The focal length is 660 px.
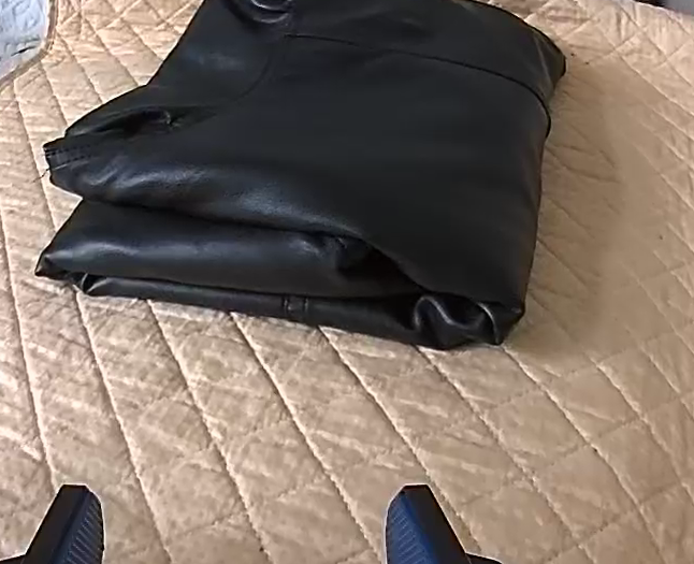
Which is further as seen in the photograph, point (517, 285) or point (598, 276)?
point (598, 276)

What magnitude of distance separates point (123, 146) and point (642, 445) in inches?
9.69

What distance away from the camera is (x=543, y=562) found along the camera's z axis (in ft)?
0.63

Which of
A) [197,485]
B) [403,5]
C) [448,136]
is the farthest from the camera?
[403,5]

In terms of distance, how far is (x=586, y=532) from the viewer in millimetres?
199

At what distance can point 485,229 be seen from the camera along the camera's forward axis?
0.826 feet

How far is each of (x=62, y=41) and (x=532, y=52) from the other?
0.41 metres

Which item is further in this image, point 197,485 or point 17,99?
point 17,99

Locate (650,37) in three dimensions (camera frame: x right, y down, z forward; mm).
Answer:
(238, -188, 446)

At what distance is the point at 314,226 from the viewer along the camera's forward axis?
246 mm

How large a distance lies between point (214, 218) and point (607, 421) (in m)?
0.17

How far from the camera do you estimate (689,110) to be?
0.42m

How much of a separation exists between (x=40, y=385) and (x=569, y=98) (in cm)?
36.3

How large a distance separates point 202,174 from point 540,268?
15.7cm

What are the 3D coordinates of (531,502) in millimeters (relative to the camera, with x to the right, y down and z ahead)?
(63, 71, 207)

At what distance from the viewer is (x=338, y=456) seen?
22.0 cm

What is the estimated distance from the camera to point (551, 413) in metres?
0.24

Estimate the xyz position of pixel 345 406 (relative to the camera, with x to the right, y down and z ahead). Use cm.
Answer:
(0.0, 4.5, 23.8)

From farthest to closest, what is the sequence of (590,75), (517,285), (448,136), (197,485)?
(590,75) → (448,136) → (517,285) → (197,485)

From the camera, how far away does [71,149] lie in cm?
27.6

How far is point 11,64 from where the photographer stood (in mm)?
577

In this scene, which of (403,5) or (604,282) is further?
(403,5)

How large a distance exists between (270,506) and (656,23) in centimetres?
45.0
